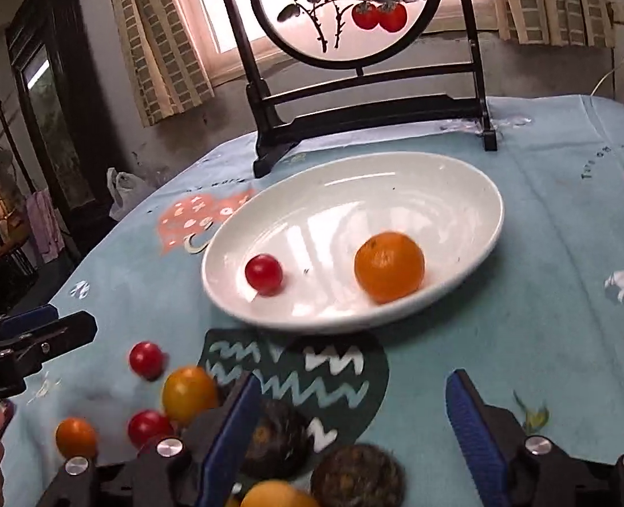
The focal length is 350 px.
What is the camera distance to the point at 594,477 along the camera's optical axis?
51mm

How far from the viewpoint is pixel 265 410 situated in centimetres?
17.4

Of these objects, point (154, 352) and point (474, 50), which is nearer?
point (154, 352)

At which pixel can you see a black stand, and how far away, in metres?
(360, 108), 0.506 metres

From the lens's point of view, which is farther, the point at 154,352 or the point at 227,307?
the point at 154,352

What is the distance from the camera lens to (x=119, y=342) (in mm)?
300

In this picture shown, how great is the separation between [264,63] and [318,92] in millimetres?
767

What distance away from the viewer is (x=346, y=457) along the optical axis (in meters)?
0.141

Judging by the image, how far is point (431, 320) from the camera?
212mm

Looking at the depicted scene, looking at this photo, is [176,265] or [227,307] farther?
[176,265]

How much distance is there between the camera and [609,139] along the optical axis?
0.320 m

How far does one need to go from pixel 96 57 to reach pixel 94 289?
1.508 m

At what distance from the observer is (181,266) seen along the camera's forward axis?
1.231 ft

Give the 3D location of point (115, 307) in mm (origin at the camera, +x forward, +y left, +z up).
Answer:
(353, 225, -55)

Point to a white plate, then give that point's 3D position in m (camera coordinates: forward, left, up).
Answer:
(446, 199), at (0.309, -0.124, 0.052)

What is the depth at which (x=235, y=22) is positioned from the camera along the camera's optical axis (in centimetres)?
46.7

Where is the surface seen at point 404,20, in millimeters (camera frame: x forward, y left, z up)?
(390, -112, 320)

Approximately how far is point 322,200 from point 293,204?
0.031 m

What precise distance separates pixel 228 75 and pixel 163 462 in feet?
4.436

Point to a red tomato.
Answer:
[264,272]
